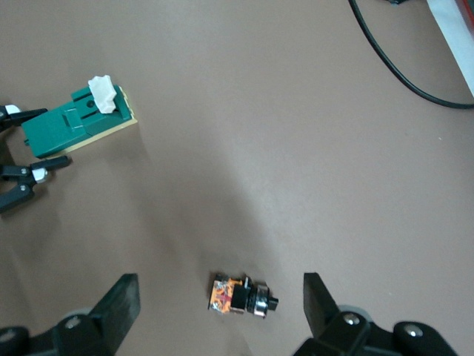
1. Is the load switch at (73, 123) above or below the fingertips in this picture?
above
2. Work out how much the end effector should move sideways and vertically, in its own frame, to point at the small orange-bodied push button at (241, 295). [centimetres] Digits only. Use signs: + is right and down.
1.5, 8.8
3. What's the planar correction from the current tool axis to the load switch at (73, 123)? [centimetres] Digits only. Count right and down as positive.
-17.8, -10.4
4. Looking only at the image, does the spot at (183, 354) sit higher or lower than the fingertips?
lower
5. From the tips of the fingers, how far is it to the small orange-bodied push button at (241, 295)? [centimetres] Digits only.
17.2
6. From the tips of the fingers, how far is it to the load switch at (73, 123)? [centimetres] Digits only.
27.3
